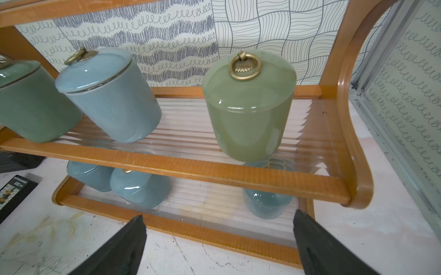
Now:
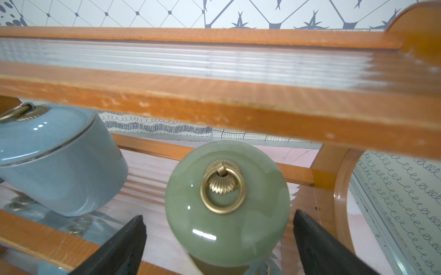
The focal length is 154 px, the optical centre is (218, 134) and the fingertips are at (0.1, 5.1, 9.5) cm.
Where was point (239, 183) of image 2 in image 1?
[256, 61]
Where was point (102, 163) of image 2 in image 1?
[142, 99]
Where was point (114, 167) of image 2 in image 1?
[151, 105]
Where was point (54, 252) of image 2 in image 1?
[125, 160]
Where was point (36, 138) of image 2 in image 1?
[94, 72]
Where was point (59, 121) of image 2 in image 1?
[106, 61]
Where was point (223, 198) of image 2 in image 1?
[245, 73]
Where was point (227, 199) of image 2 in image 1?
[248, 73]
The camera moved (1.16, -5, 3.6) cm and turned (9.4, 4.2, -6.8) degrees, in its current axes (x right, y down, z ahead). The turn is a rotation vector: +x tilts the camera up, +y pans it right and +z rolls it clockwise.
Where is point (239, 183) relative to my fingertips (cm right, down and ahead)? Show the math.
Match in image 1: (256, 61)
Lens distortion: small, but non-square pixels can throw off triangulation
Depth ~ 8.0 cm
Right of the camera = (x - centre x) * depth / focal length = (239 - 218) * 8.0 / 154 = 1.1 cm
Down from the camera = (y - centre y) * depth / focal length = (183 - 134) * 8.0 / 154 = 2.5 cm
Offset = (right, down, depth) - fingertips = (1.1, 2.5, 8.0) - (0.1, 5.1, 9.5) = (1.0, -2.6, -1.5) cm
Would the fingertips close on that exact spot? no
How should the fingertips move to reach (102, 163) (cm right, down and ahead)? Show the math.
Match in image 1: (142, 99)
Lens distortion: small, but non-square pixels can throw off triangulation
Depth ~ 15.1 cm
Right of the camera = (x - centre x) * depth / focal length = (102 - 218) * 15.1 / 154 = -11.4 cm
Down from the camera = (y - centre y) * depth / focal length = (163 - 134) * 15.1 / 154 = 2.8 cm
Offset = (right, down, depth) - fingertips = (-11.4, 2.8, 15.1) - (0.1, 5.1, 9.5) = (-11.5, -2.3, 5.6) cm
Would the fingertips close on that exact spot? no
